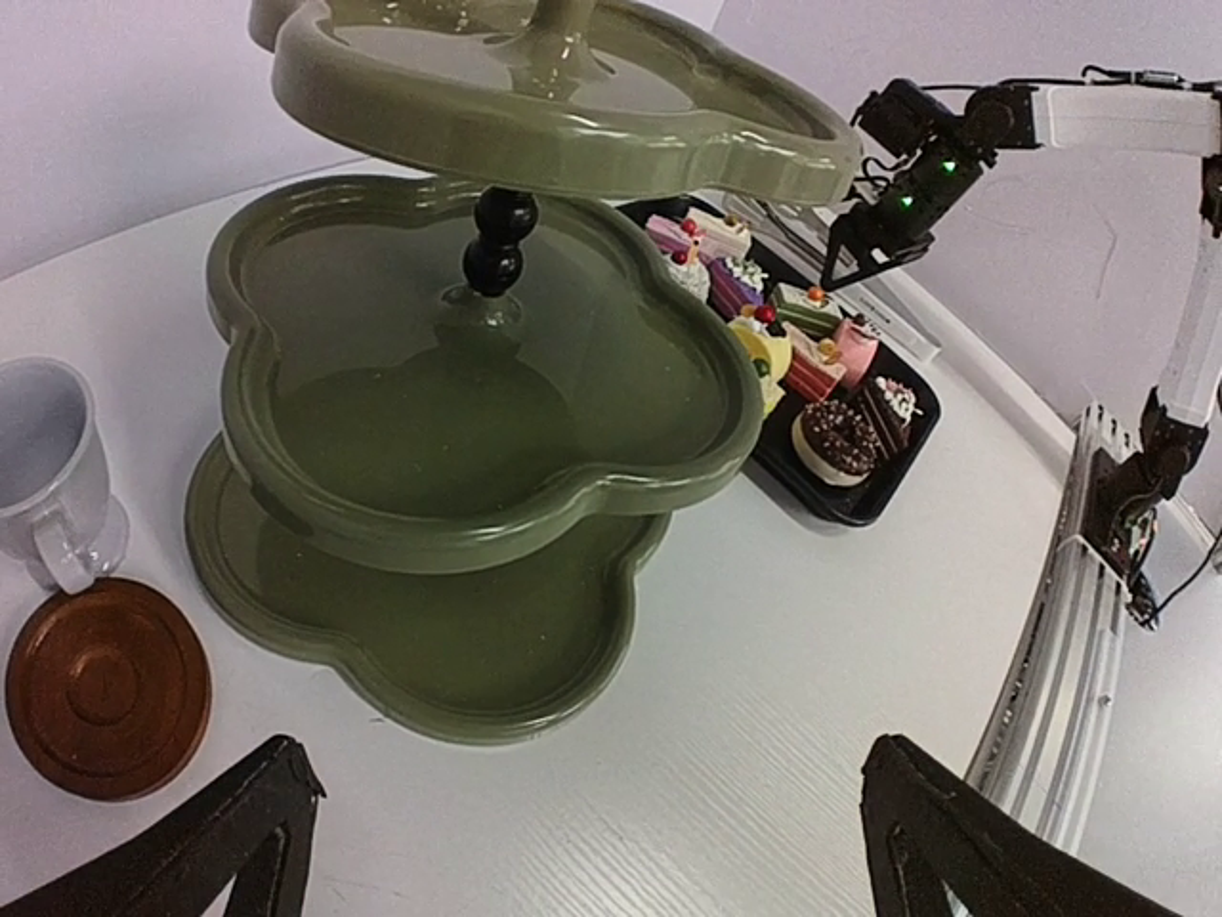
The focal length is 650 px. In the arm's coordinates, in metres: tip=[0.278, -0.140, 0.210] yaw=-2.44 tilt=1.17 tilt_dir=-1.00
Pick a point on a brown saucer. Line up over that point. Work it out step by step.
Brown saucer: at (107, 688)
Going straight down, the gripper lands at: (457, 857)
Gap right in the picture ≈ -0.176 m
Gap up in the picture ≈ 0.043 m
Picture right, in the arm's axes = (cos(yaw), sin(yaw)) = (cos(-2.44), sin(-2.44)) = (-0.764, -0.645)
Picture up, in the arm's axes = (-sin(yaw), cos(yaw)) = (0.645, -0.764)
Move = gap right × picture right + gap up × picture up = -0.176 × (-0.764, -0.645) + 0.043 × (0.645, -0.764) = (0.162, 0.081) m
Target = tip + move = (0.278, -0.140) + (0.162, 0.081) = (0.440, -0.059) m
Distance to move = √(0.162² + 0.081²) = 0.181 m
Already lined up (within 0.02 m)? 0.181 ≥ 0.02, so no
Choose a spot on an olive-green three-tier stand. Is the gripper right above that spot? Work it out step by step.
Olive-green three-tier stand: at (478, 405)
Going straight down, the gripper lands at: (457, 857)
Gap right in the picture ≈ -0.022 m, after correcting for the viewing angle (in raw pixels, the point is right of the landing spot)
Gap up in the picture ≈ 0.142 m
Picture right, in the arm's axes = (cos(yaw), sin(yaw)) = (cos(-2.44), sin(-2.44)) = (-0.764, -0.645)
Picture up, in the arm's axes = (-sin(yaw), cos(yaw)) = (0.645, -0.764)
Move = gap right × picture right + gap up × picture up = -0.022 × (-0.764, -0.645) + 0.142 × (0.645, -0.764) = (0.108, -0.094) m
Target = tip + move = (0.278, -0.140) + (0.108, -0.094) = (0.386, -0.234) m
Distance to move = √(0.108² + (-0.094)²) = 0.143 m
Lined up (within 0.02 m)? 0.143 ≥ 0.02, so no
